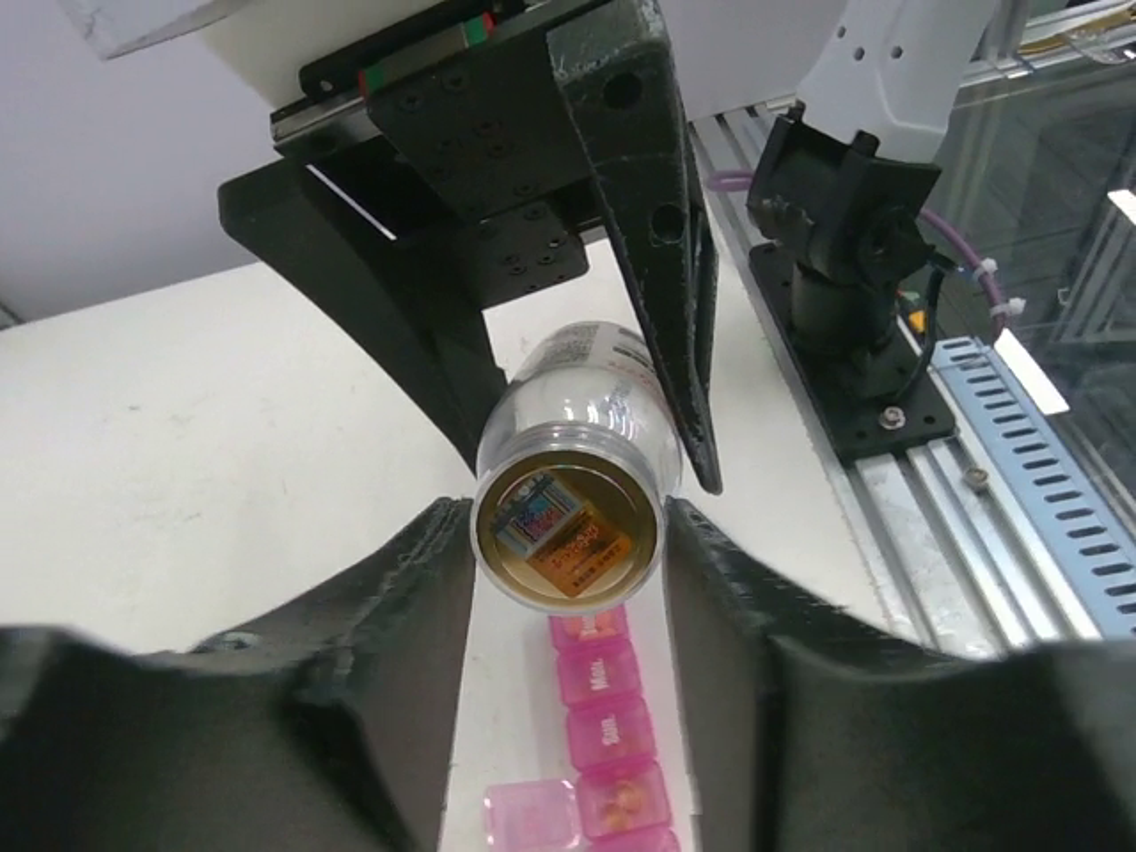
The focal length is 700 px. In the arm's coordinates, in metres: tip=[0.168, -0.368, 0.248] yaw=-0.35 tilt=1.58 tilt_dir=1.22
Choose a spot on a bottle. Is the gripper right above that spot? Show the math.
Bottle: pixel (577, 453)
Going straight down, the gripper lands at: (569, 517)
Gap right in the picture ≈ 0.006 m
Gap up in the picture ≈ 0.001 m
Picture right, in the arm's axes = (cos(yaw), sin(yaw)) = (cos(-0.35), sin(-0.35)) = (0.939, -0.343)
Picture up, in the arm's axes = (-sin(yaw), cos(yaw)) = (0.343, 0.939)
Move = gap right × picture right + gap up × picture up = 0.006 × (0.939, -0.343) + 0.001 × (0.343, 0.939) = (0.006, -0.001) m
Target = tip + move = (0.168, -0.368) + (0.006, -0.001) = (0.174, -0.369) m
Distance to move = √(0.006² + (-0.001)²) = 0.006 m
Lined up (within 0.02 m)? 0.006 < 0.02, so yes
